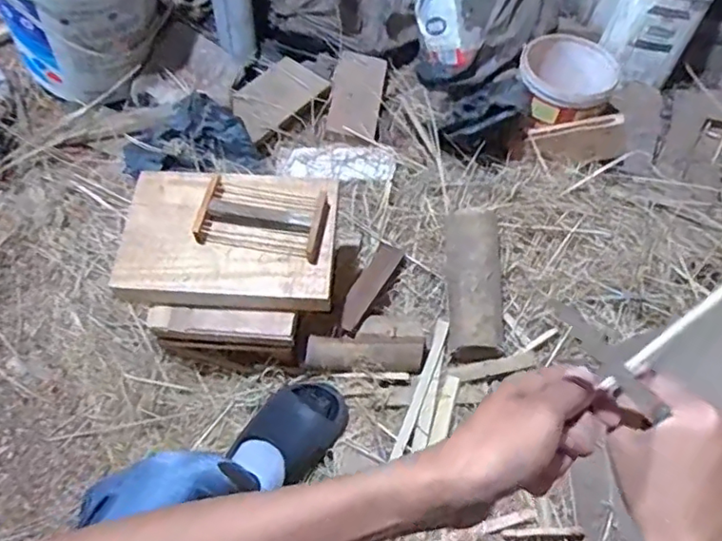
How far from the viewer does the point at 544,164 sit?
3.479 feet

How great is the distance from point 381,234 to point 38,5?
2.107 ft

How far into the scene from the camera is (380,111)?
1193mm

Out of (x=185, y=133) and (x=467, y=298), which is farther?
(x=185, y=133)

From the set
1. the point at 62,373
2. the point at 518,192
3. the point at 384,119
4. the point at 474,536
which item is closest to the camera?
the point at 474,536

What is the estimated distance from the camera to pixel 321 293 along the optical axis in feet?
2.510

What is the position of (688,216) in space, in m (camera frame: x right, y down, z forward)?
(0.557, -0.092, 0.988)

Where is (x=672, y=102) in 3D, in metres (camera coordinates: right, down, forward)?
(0.648, -0.349, 1.215)

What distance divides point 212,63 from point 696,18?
0.951m

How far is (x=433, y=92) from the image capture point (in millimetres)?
1189

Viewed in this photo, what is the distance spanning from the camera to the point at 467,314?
2.904 feet

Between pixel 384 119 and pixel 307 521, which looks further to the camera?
pixel 384 119

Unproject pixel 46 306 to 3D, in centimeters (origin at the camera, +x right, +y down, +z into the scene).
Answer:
(-49.1, 5.7, 91.7)

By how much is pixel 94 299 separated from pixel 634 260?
33.43 inches

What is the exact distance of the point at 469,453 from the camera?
302 mm

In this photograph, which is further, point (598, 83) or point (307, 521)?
point (598, 83)

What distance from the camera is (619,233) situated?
0.942 metres

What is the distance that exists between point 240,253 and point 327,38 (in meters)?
0.640

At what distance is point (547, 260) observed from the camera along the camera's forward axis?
0.950m

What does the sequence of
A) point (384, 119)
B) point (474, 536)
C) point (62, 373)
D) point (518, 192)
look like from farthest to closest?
point (384, 119) > point (518, 192) > point (62, 373) > point (474, 536)

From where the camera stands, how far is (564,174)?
1060 mm

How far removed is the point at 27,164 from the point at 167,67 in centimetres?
30.5

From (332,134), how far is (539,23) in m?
0.499
